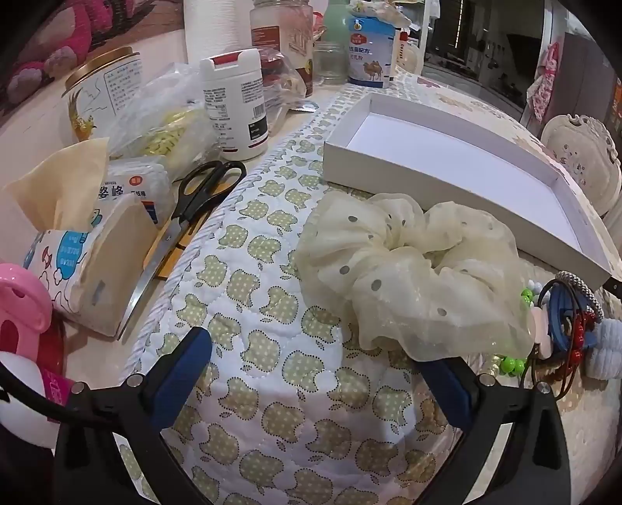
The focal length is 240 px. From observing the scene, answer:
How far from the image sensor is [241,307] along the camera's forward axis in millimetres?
119

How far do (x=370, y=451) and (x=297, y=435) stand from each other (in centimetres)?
3.4

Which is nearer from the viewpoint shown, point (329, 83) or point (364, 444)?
point (364, 444)

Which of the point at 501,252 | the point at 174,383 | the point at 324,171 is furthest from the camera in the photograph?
the point at 324,171

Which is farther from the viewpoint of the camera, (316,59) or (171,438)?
(316,59)

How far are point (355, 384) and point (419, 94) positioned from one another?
588 millimetres

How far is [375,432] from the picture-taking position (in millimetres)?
83

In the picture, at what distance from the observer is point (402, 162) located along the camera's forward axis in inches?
7.92

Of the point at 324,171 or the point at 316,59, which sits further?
the point at 316,59

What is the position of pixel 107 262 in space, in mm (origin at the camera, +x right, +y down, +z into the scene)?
(-119, 1, 102)

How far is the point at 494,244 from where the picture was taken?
0.10 m

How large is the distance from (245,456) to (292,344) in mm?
60

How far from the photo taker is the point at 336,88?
0.38 metres

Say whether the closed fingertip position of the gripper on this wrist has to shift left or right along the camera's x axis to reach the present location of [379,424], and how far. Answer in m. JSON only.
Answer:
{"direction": "right", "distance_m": 0.031}

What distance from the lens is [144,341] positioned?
10.4cm

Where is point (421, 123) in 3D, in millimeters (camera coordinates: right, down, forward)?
(147, -184, 257)

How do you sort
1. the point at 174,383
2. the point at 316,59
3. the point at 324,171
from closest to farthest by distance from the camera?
the point at 174,383, the point at 324,171, the point at 316,59

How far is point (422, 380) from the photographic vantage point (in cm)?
9.7

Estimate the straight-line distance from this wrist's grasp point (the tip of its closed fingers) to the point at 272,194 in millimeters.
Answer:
95

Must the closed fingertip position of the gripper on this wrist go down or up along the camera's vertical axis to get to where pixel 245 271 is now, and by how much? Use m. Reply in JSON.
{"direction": "up", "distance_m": 0.029}

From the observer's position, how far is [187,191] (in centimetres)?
17.8

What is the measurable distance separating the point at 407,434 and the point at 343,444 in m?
0.03

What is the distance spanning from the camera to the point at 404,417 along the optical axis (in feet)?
0.28

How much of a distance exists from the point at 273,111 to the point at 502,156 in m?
0.32

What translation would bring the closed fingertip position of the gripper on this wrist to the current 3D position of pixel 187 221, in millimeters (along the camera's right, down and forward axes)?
(-88, -63, 22)

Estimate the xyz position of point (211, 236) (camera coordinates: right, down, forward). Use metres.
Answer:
(-0.063, -0.015, 0.141)

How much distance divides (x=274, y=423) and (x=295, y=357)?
3.3 centimetres
